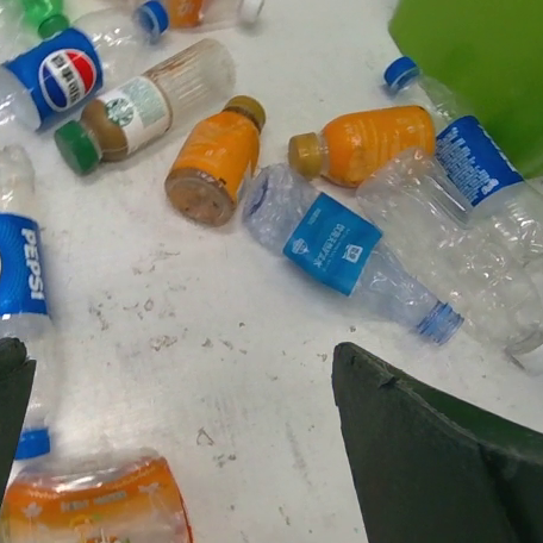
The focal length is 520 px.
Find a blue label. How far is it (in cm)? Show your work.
Position in the image: (334, 238)
Opposite edges: (300, 222), (363, 265)
Apparent span = sqrt((363 - 300)^2 + (265 - 222)^2) = 76 px
Actual span: about 6.0 cm
Distance = focal length * actual span / apparent span = 520 * 6.0 / 76 = 41.1 cm
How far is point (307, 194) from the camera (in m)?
0.44
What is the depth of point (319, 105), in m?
0.51
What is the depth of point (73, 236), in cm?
42.8
